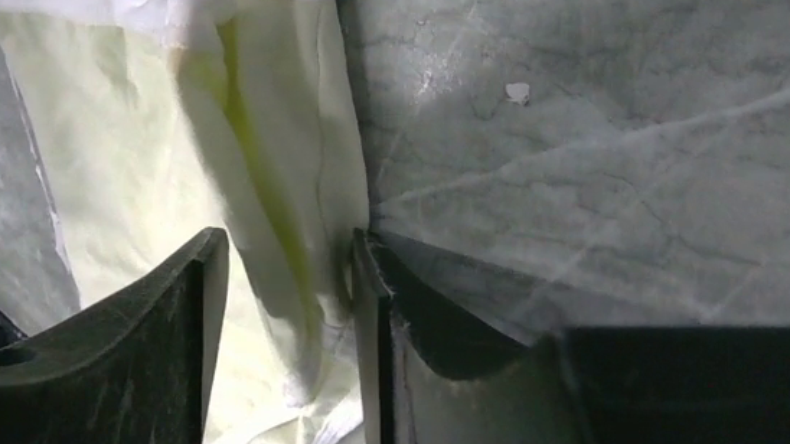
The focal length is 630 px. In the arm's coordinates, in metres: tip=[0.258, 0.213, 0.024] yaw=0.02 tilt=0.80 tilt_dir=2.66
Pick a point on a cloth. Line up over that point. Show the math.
Cloth: pixel (170, 35)
Spot straight below the gripper: (291, 244)
Offset right in the picture ≈ -0.015 m
Offset up in the picture ≈ 0.052 m
Picture right, in the arm's axes = (cos(yaw), sin(yaw)) = (cos(0.02), sin(0.02)) = (1.000, 0.020)
Picture up, in the arm's axes = (-sin(yaw), cos(yaw)) = (-0.020, 1.000)
Move = offset right × picture right + offset up × picture up = -0.015 × (1.000, 0.020) + 0.052 × (-0.020, 1.000) = (-0.016, 0.052) m
Goal = tip + move = (0.258, 0.213) + (-0.016, 0.052) = (0.242, 0.265) m
Length of the move = √((-0.016)² + 0.052²) = 0.054 m
Lined up before moving (within 0.02 m)? 0.054 ≥ 0.02, so no
